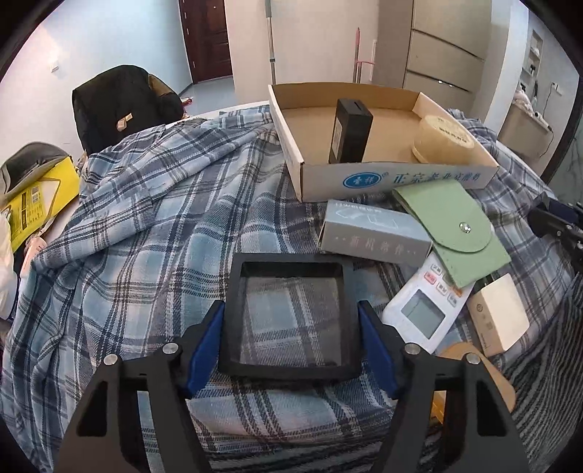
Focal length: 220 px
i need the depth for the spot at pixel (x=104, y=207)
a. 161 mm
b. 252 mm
a. 161 mm
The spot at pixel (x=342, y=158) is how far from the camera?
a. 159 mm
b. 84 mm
a. 159 mm
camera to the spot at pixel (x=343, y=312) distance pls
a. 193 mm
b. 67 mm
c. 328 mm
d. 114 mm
d. 114 mm
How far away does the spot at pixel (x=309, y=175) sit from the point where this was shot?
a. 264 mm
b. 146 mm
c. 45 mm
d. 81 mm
b. 146 mm
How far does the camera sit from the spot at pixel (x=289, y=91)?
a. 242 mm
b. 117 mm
a. 242 mm
